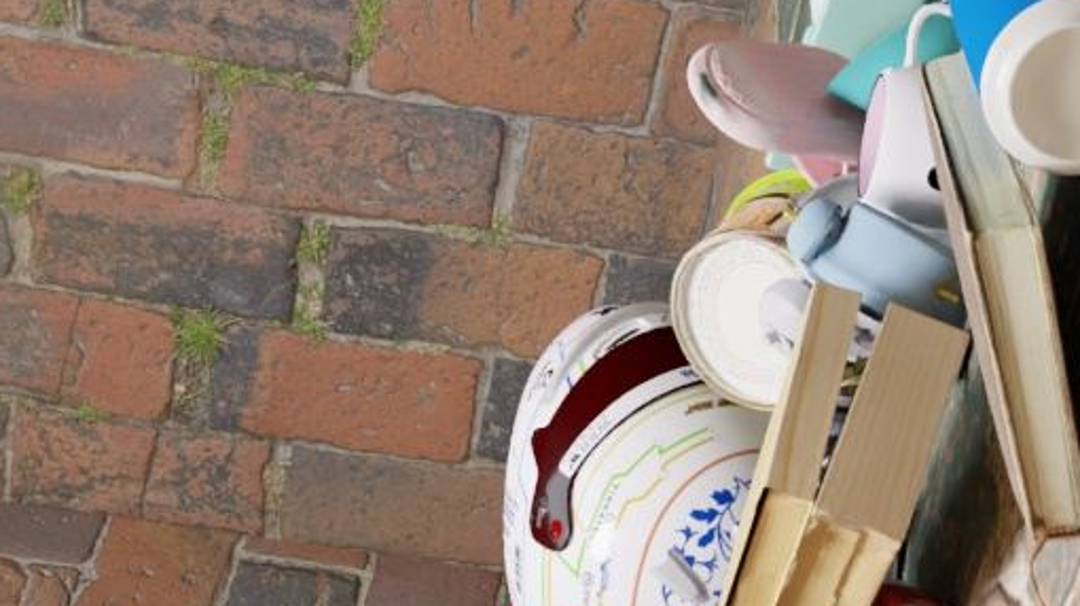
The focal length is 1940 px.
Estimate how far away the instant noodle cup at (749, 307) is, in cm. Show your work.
Opposite edges: (794, 172), (729, 403)
Actual span ~ 15.1 cm
Span in the image = sqrt((794 - 729)**2 + (403 - 172)**2) = 240 px
Distance from the camera = focal length * actual span / span in the image = 1940 * 15.1 / 240 = 122.1 cm
